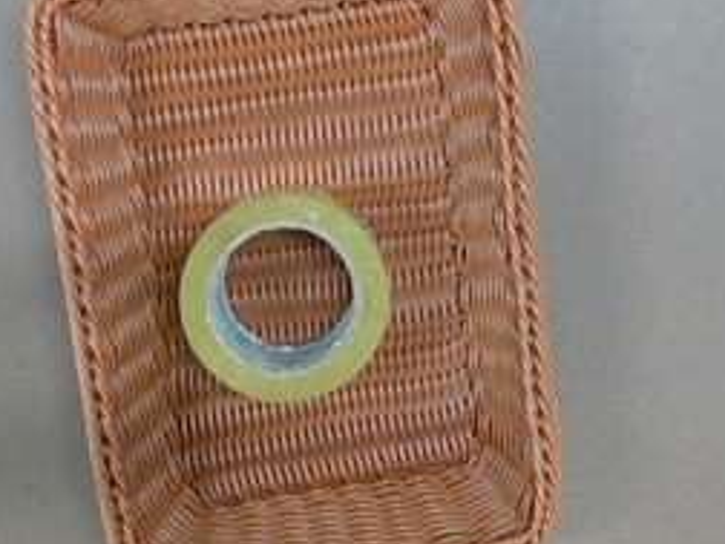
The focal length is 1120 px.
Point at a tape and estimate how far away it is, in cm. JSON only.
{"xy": [263, 369], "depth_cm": 61.7}
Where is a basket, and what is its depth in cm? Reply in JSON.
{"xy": [346, 64], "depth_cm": 60.8}
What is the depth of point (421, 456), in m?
0.651
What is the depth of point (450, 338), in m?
0.637
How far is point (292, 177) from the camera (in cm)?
61.9
